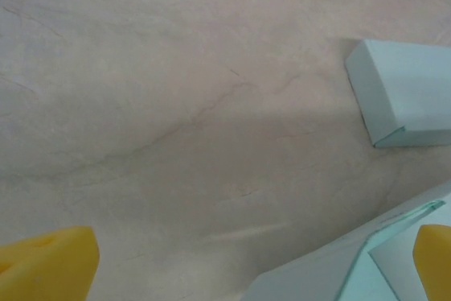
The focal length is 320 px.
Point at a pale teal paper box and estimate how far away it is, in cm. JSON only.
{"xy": [422, 94], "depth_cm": 30.9}
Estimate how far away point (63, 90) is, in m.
0.239
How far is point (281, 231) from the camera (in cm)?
24.7
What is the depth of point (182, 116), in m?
0.262
